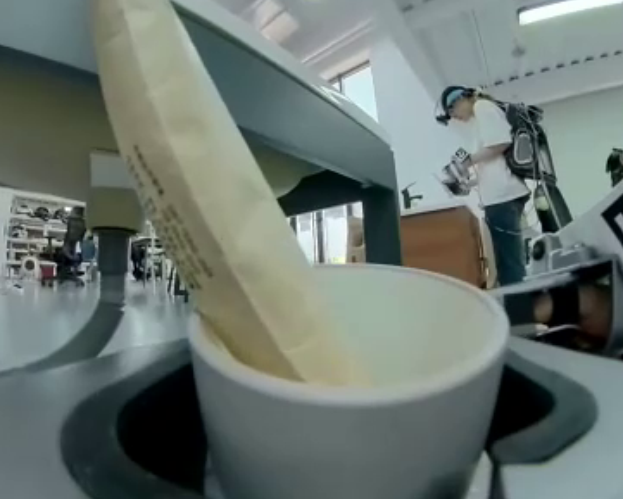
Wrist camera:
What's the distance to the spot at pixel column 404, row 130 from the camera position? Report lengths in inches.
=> 148.9in
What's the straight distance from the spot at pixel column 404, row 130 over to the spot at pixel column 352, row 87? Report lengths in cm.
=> 208.2cm
